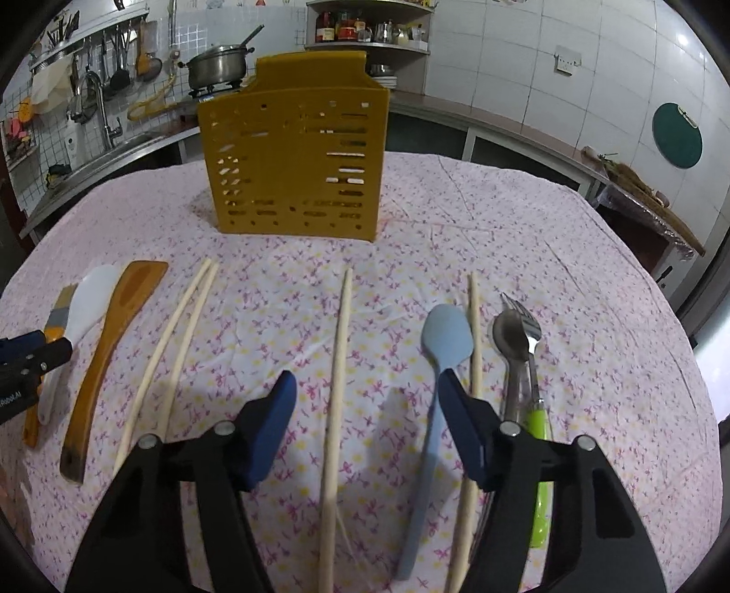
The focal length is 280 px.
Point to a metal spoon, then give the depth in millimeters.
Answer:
[511, 346], 169 millimeters

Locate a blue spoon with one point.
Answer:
[438, 364]

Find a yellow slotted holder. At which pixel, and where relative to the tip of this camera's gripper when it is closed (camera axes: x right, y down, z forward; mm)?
(291, 160), offset (-59, -144, 65)

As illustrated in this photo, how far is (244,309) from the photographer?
18.1 cm

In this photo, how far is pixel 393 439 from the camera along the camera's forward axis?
0.130 metres

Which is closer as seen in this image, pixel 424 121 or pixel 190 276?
pixel 190 276

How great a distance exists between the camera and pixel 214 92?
706 millimetres

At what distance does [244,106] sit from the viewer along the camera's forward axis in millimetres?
159

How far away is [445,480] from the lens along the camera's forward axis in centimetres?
11.5

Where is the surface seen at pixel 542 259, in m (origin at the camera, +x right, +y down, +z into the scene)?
(0.180, -0.040, 0.244)

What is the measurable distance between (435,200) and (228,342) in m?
0.263

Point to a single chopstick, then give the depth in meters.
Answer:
(337, 378), 0.151 meters

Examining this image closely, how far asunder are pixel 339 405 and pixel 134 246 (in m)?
0.274

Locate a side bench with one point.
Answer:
(638,192)

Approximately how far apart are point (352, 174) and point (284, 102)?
7.8cm

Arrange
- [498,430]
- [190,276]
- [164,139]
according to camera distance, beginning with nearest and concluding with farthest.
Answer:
[498,430] → [190,276] → [164,139]

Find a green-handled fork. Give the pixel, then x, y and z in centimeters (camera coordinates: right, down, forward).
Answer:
[533, 364], at (11.1, 4.4, 15.9)

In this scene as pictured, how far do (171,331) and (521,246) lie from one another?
32.1cm

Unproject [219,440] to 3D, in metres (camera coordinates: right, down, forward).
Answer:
(-0.043, 0.042, 0.067)

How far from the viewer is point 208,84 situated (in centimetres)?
70.2

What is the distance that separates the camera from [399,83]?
1.463 m

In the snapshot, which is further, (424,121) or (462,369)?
(424,121)

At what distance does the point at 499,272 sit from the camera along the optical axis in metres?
0.225
